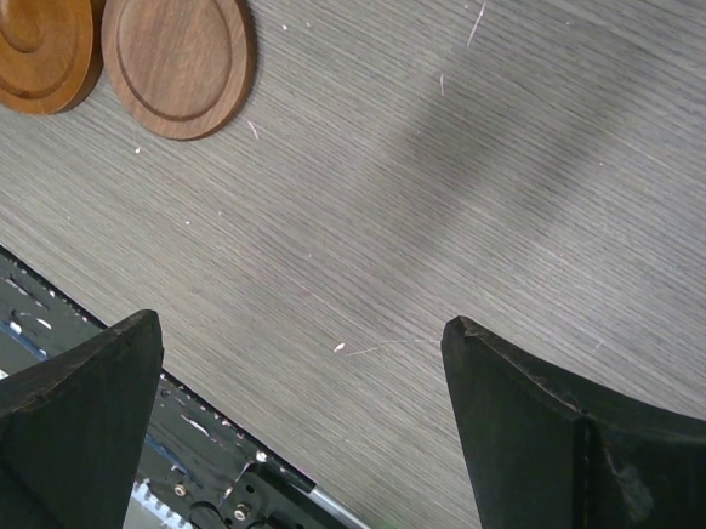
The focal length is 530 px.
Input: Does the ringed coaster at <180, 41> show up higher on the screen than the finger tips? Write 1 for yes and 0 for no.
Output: 1.
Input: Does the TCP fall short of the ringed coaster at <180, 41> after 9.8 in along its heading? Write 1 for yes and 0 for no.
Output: 0
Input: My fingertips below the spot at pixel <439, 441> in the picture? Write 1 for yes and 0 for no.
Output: 0.
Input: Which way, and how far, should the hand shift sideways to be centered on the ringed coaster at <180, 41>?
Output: Left: 6.2 cm.
